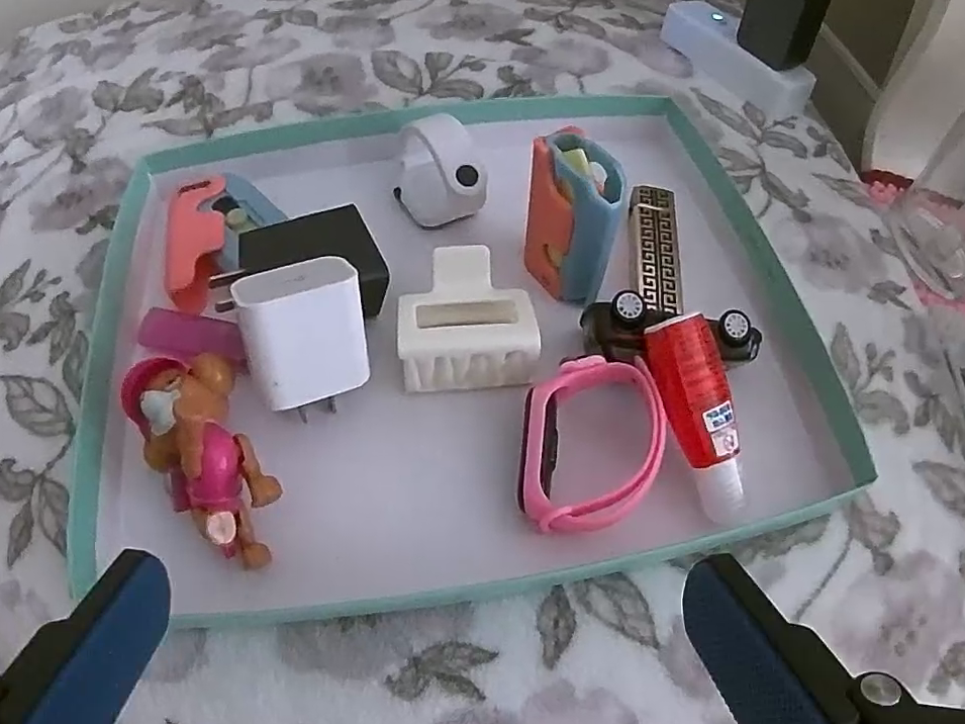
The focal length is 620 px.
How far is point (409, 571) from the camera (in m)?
0.210
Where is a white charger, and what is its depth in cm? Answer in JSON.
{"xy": [305, 334], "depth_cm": 20.7}
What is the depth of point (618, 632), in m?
0.196
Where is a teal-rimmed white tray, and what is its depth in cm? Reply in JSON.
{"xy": [822, 374], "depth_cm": 22.0}
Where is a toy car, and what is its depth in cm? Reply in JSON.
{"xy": [623, 319], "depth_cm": 22.2}
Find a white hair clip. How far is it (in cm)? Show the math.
Position in the image: (467, 334)
Edge pixels: (463, 245), (471, 391)
Apparent size = √((471 - 463)² + (391 - 245)²) = 146 px
True size ≈ 5.7 cm
Depth = focal length × true size / apparent size = 620 × 5.7 / 146 = 24.2 cm
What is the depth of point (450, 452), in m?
0.233
